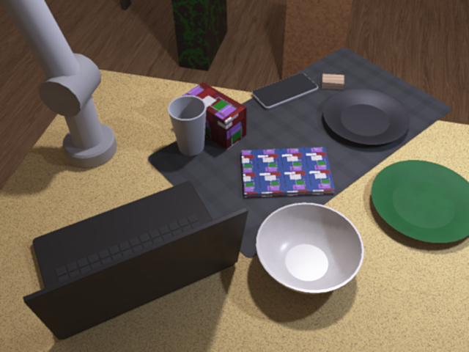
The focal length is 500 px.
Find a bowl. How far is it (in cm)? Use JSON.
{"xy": [309, 248], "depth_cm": 89.5}
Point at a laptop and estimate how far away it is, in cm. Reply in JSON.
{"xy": [136, 269], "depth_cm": 69.4}
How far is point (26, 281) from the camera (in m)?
0.864
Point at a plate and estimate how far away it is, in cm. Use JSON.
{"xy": [366, 116], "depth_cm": 112.8}
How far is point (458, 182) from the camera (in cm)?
97.7
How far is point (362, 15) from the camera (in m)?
3.032
